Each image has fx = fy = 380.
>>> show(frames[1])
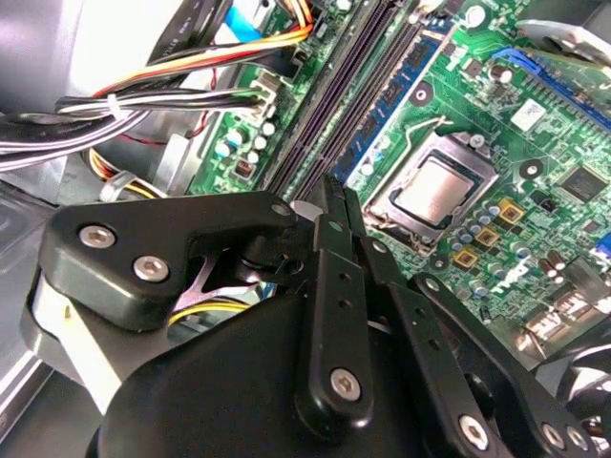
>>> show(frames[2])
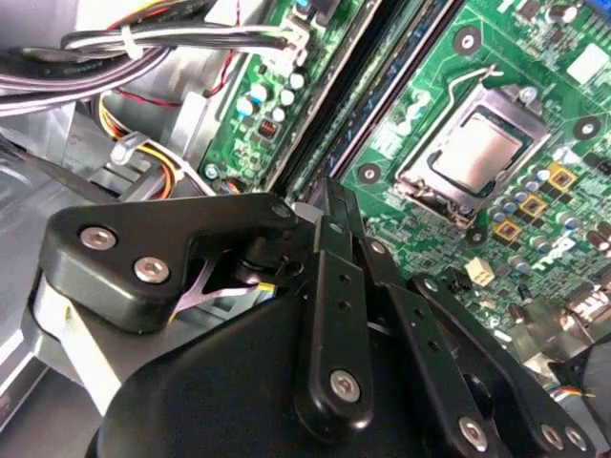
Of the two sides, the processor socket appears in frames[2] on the right.
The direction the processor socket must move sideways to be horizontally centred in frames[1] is left.
